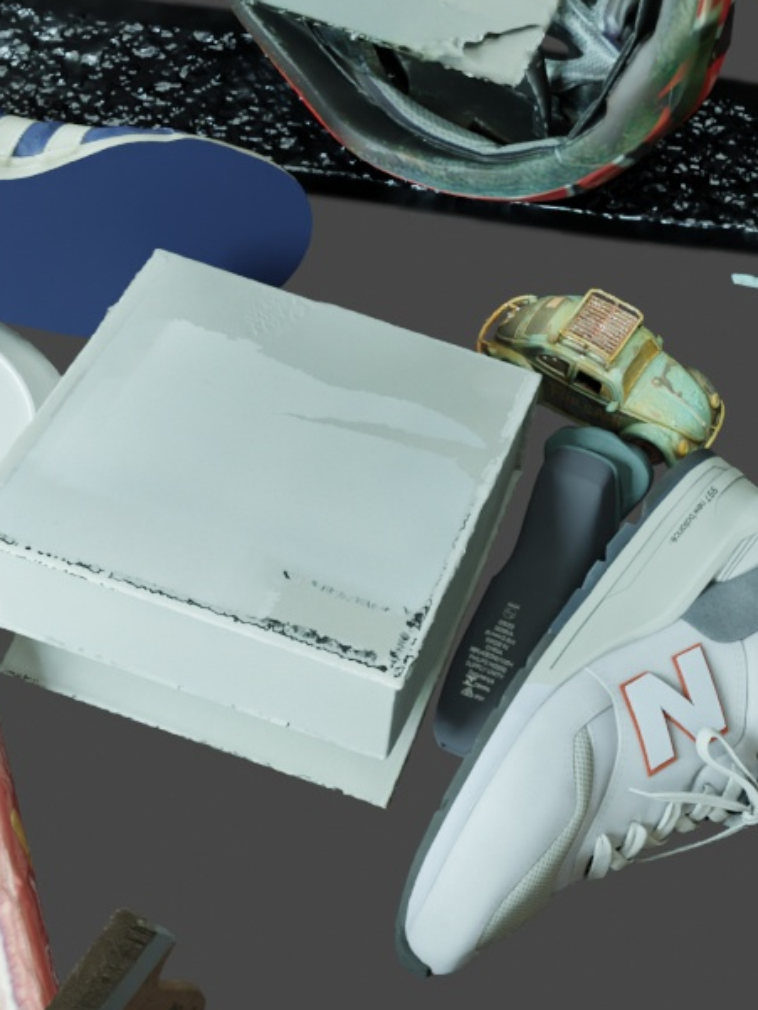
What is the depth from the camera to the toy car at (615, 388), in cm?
65.3
